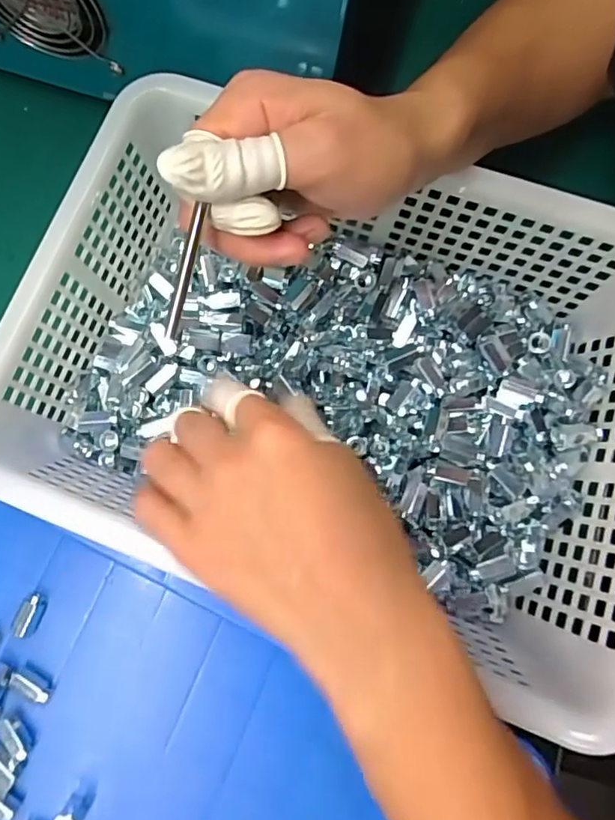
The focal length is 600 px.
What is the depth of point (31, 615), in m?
0.317
